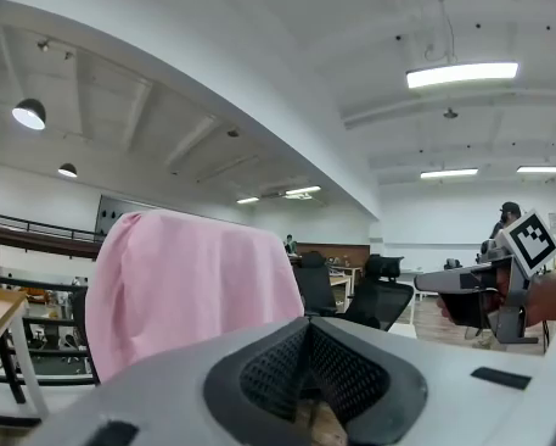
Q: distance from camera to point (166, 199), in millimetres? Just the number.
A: 6128
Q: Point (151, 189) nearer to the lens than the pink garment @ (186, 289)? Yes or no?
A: No
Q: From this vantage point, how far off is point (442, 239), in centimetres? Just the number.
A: 379.8
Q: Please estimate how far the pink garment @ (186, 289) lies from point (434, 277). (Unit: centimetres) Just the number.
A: 35.8
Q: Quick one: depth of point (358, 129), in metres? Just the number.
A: 3.288
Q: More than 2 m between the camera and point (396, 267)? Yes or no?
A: No
